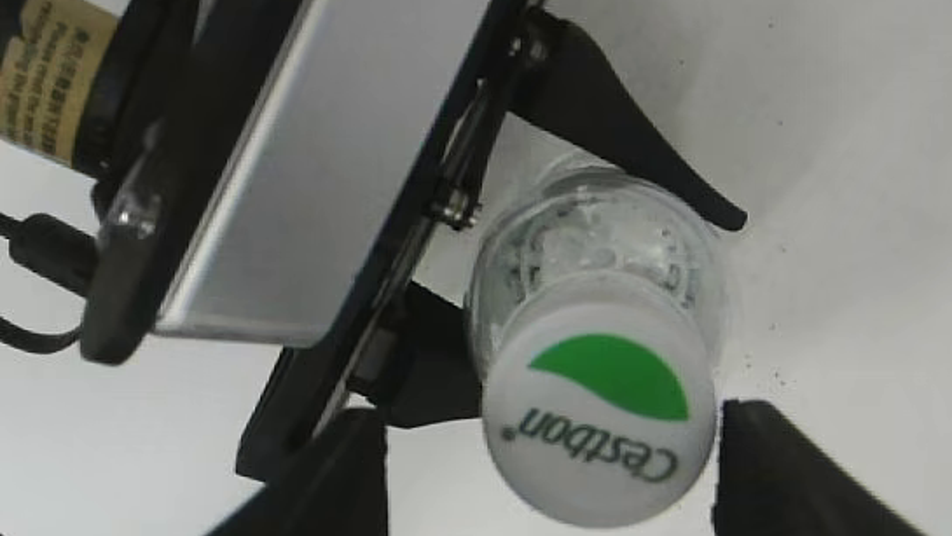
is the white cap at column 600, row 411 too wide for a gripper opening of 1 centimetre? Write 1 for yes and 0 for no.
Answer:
1
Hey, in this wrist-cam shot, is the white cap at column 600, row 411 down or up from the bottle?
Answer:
down
